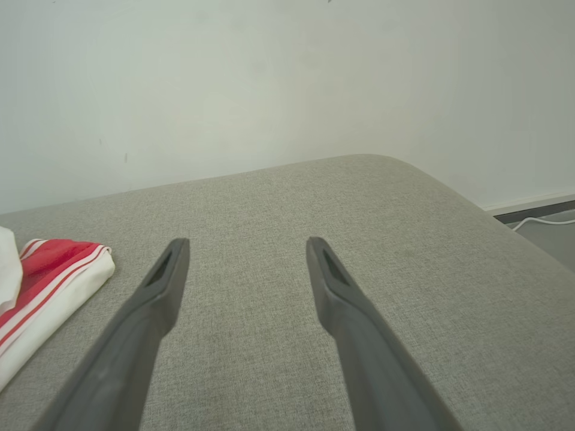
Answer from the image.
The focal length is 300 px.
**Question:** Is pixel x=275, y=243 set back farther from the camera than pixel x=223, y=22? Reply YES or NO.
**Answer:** NO

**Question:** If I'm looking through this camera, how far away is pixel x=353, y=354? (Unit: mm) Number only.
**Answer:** 73

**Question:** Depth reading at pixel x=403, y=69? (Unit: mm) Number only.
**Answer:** 525

